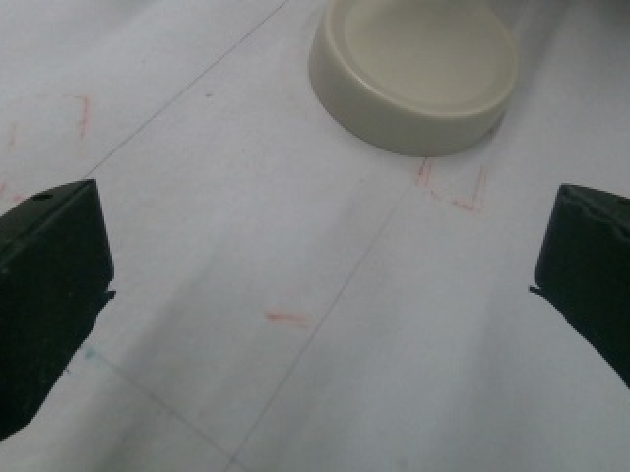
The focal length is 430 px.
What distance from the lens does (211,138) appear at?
0.157 metres

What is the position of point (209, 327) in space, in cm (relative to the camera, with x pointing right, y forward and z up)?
(-3.2, 12.8, -2.8)

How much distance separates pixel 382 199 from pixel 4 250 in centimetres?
12.2

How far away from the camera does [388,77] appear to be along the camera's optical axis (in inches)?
6.25

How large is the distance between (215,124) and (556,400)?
15.0cm

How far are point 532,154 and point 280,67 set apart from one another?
0.112 meters

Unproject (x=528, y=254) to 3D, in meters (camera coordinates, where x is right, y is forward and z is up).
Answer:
(0.079, 0.161, -0.007)

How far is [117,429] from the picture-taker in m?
0.112

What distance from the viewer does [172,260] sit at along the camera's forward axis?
0.441 feet

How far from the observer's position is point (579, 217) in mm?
77

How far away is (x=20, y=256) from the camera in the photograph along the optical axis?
2.37 inches

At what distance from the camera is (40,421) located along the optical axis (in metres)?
0.109

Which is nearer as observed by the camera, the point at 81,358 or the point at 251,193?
the point at 81,358

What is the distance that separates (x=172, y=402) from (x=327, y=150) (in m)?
0.102

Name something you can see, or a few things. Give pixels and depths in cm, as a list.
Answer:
- lid (416, 75): 16.2 cm

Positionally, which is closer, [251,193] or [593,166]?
[251,193]

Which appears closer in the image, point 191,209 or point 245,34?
point 191,209

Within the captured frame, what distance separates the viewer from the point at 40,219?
0.220ft
